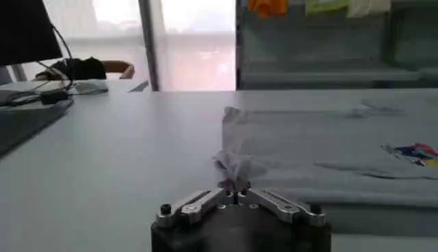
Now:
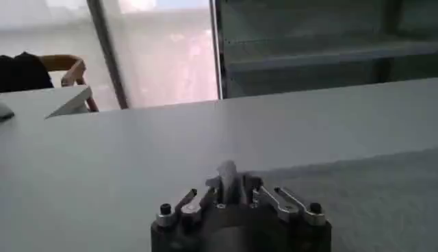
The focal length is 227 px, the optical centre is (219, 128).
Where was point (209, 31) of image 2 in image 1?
[233, 50]
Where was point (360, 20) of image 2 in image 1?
[359, 50]
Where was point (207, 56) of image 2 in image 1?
[229, 70]
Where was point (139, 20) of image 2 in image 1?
[178, 38]
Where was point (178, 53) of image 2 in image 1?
[206, 66]
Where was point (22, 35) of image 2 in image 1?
[90, 44]
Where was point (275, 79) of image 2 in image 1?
hidden
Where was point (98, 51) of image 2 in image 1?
[143, 59]
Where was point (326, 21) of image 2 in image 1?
[330, 49]
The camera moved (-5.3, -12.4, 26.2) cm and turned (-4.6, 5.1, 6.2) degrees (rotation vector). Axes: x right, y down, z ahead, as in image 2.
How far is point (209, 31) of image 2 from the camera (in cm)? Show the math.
Same point in image 1: (233, 50)
Lens distortion: small
Without the rotation = (233, 50) rotated by (4.6, -5.1, -6.2) degrees = (203, 29)
Parallax in x = 203 - 209 = -6 px, too small to triangulate
Depth by eye ~ 137.7 cm
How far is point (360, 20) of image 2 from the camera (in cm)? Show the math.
Same point in image 1: (359, 50)
Lens distortion: small
Without the rotation = (359, 50) rotated by (4.6, -5.1, -6.2) degrees = (327, 20)
Parallax in x = 327 - 360 = -33 px
Pixels from centre = 327 - 219 = 108 px
Depth = (focal length * move right - pixels from centre * move ahead) / parallax = (227 * (-5.3) - 108 * 26.2) / (-33) = (-1203.1 - 2829.6) / (-33) = -4032.7 / (-33) = 122.2 cm
